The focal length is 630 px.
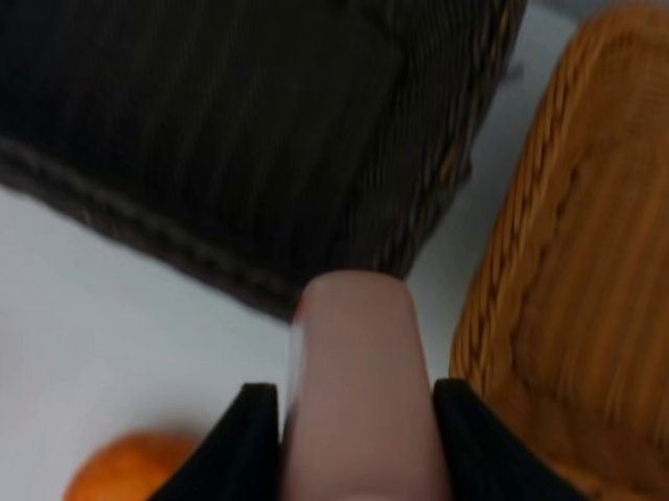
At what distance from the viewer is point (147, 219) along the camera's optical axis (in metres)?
0.231

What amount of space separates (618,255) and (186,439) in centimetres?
23.3

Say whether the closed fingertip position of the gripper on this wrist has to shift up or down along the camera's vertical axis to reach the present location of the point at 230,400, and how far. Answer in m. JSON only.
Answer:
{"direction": "down", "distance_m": 0.041}

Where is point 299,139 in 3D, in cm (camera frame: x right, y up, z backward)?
(-1.7, 6.0, -32.6)

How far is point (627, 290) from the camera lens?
1.053ft

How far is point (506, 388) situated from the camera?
11.79 inches

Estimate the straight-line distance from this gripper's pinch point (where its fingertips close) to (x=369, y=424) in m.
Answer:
0.021

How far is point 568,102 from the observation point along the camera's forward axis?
0.267 metres

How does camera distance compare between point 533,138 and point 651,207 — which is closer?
point 533,138

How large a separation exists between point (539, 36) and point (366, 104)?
100 mm

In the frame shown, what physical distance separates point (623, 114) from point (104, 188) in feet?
0.816

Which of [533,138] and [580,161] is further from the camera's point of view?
[580,161]

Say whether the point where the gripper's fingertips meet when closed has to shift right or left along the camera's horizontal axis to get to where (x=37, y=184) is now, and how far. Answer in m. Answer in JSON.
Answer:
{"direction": "left", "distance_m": 0.113}

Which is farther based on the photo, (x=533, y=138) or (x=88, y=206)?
(x=533, y=138)

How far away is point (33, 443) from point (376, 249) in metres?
0.187

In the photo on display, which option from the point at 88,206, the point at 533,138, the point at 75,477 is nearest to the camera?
the point at 75,477

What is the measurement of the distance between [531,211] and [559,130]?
36 millimetres

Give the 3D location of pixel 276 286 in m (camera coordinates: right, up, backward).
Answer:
(-0.021, -0.012, -0.239)

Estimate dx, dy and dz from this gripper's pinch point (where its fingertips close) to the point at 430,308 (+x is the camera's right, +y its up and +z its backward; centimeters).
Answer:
(4.5, 0.3, -20.0)

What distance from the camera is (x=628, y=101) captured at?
0.311 metres

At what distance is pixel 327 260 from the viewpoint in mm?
319

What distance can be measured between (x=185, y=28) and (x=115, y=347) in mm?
166

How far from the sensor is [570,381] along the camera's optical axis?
311 mm

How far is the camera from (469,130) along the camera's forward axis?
0.809ft

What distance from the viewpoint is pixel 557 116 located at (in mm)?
267

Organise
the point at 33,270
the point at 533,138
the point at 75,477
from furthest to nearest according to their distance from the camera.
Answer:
the point at 33,270, the point at 533,138, the point at 75,477

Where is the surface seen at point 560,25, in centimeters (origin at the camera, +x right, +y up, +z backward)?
(12.2, 12.2, -33.9)
